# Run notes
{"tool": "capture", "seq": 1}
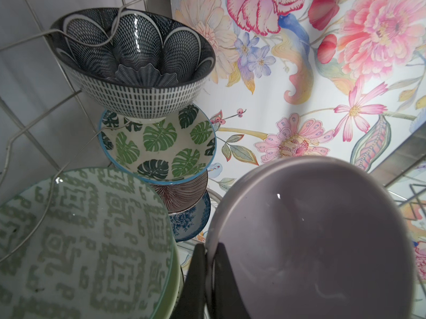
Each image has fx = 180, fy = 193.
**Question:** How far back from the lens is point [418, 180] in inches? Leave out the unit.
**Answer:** 14.7

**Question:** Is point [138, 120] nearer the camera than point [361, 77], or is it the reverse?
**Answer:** point [138, 120]

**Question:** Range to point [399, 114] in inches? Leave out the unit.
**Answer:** 12.4

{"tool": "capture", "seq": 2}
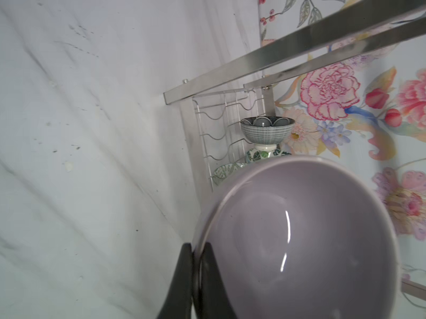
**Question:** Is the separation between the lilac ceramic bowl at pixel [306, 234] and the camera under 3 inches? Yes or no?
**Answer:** no

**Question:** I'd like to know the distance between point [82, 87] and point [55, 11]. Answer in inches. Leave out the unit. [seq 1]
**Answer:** 3.6

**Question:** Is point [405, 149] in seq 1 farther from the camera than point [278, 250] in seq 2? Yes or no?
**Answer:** yes

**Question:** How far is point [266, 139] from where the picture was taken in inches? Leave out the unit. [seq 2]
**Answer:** 14.8

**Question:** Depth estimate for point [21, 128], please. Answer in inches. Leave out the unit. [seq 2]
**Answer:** 6.9

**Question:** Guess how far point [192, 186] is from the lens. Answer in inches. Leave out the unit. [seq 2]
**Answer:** 14.3

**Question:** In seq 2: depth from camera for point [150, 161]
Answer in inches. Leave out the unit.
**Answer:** 11.5

